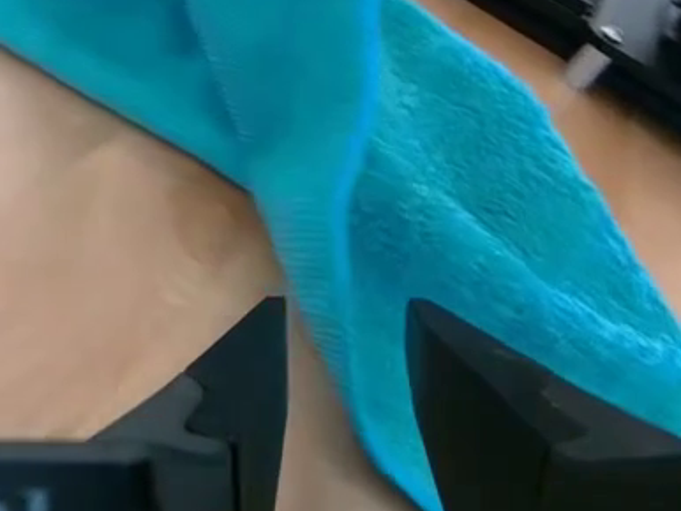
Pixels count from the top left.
Q: My hand camera: how far up or down to the teal towel located at (224,25) from my aim? (Unit: cm)
A: I'd say 5.5cm up.
Q: Sideways, where's the teal towel located at (224,25) compared to the fingertips? (Unit: cm)
A: 2.4cm to the left, more or less.
Q: how far do the fingers have to go forward to get to the teal towel located at (224,25)
(Unit: cm)
A: Looks like 5.4cm.
